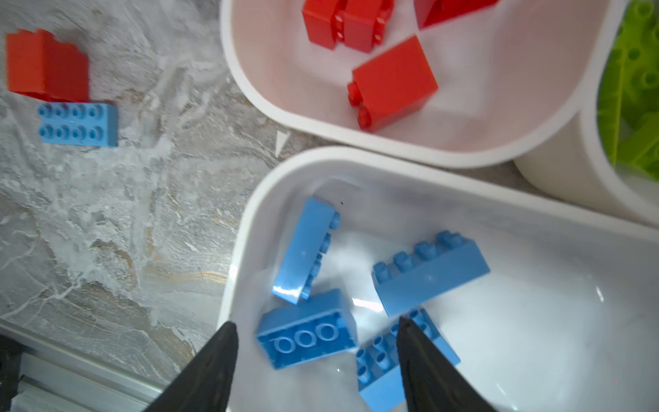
Determine whether the point at <131, 341> is positioned farther from the camera than the point at <273, 194>.
yes
What's the depth of the point at <505, 376> in this frame (centimeters)? Roughly is fine.
Roughly 16 centimeters.
So how far away from us is the point at <76, 313> in this picture (centimeters)? Roughly is fine.
It's roughly 21 centimeters from the lens.
Need depth of the point at <236, 168> from the camera. Measure in centimeters. Roughly is fine.
18 centimeters, roughly.
Estimate the distance that separates the point at <76, 313> and the point at <236, 168>. Measure in centimeters. Roughly is fine.
I get 20 centimeters.
Is the point at <299, 82> further away from the camera than the point at <386, 119>?
yes
The point at <386, 119> and the point at <299, 82>: distance (centimeters)? Roughly is fine.
They're about 7 centimeters apart.
Work out how far the point at <505, 376> is from the point at <273, 194>. Measure in centimeters. Roughly is fine.
Straight line: 20 centimeters.
